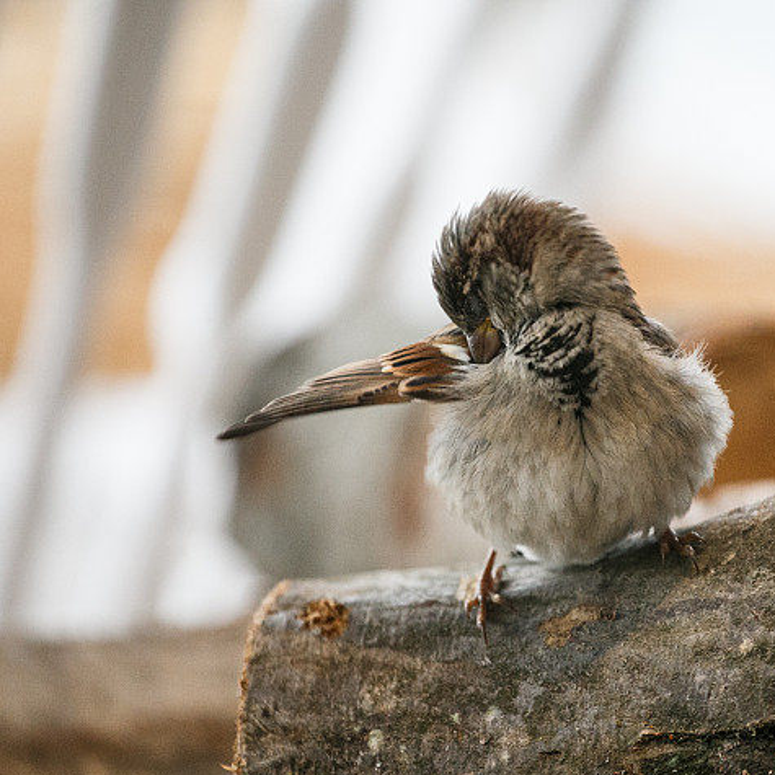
Q1. Please tell me the depth of the surface at (480, 415) as seen from the camera. Answer in centimeters. Leave out the unit.
A1. 23.7

Q2. Please report the distance between the lens and the sparrow near (542, 392). Answer in centimeters. Leave out the unit.
A2. 22.9

Q3. 10 cm — is the surface at (596, 149) closer than that to the camera? True or false?
A3. false

